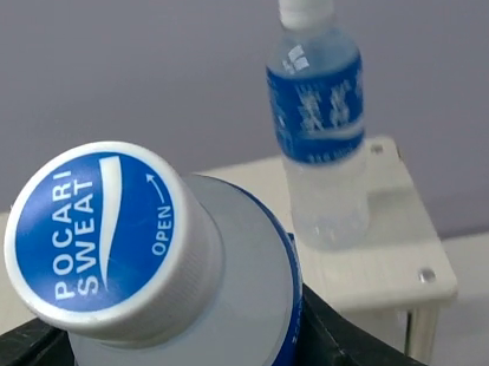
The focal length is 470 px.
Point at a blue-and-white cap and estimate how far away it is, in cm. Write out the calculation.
Position in the image: (112, 247)
Edge pixels: (32, 309), (188, 190)
Apparent span = √((188 - 32)² + (309 - 190)²) = 196 px
Actual span ≈ 3.0 cm
Distance from the camera = focal length × actual span / apparent span = 470 × 3.0 / 196 = 7.2 cm
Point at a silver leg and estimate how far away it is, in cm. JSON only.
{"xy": [422, 320], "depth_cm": 38.0}
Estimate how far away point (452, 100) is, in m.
0.61
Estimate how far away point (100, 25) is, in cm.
53.6
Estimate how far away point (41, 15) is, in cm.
52.8
